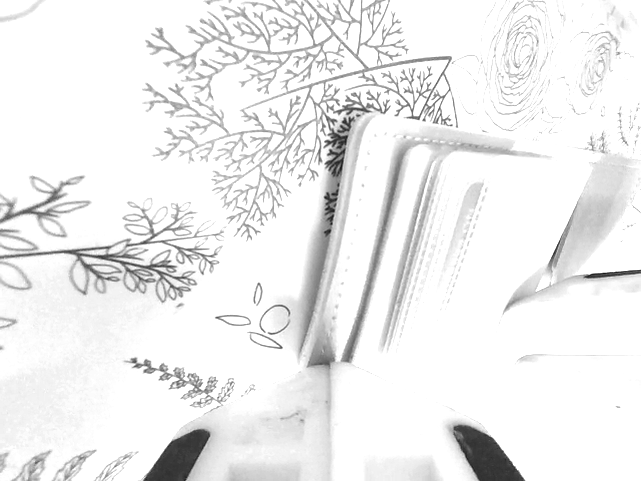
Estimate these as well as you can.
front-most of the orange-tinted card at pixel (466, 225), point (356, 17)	point (356, 17)
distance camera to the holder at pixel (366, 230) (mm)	82
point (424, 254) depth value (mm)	88
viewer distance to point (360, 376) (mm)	83
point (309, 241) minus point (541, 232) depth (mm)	-40
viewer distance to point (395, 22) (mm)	73
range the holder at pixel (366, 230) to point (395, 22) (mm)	40
